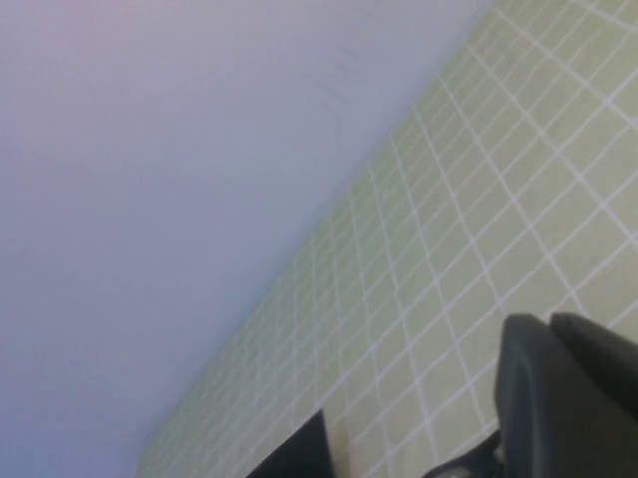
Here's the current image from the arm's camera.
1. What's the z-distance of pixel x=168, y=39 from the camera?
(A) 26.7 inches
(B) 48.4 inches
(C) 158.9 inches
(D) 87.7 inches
(A) 26.7 inches
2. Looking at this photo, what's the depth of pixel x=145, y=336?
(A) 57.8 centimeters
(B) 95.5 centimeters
(B) 95.5 centimeters
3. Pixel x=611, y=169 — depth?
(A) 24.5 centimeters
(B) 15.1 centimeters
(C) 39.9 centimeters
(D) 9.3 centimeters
(C) 39.9 centimeters
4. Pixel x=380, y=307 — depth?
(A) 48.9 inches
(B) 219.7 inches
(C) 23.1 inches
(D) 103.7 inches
(C) 23.1 inches
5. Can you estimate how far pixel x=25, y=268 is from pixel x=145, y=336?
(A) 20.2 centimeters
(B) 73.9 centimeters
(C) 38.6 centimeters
(A) 20.2 centimeters
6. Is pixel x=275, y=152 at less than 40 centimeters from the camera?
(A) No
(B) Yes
(A) No
